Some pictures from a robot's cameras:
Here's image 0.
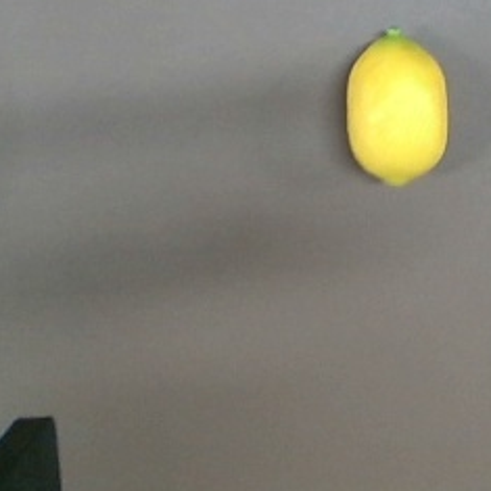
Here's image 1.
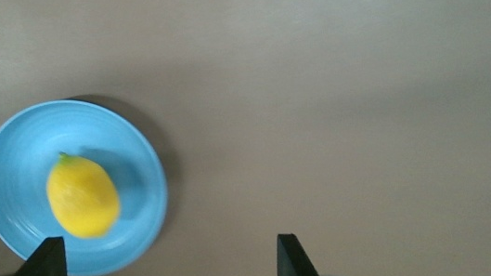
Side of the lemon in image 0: right.
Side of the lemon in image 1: left.
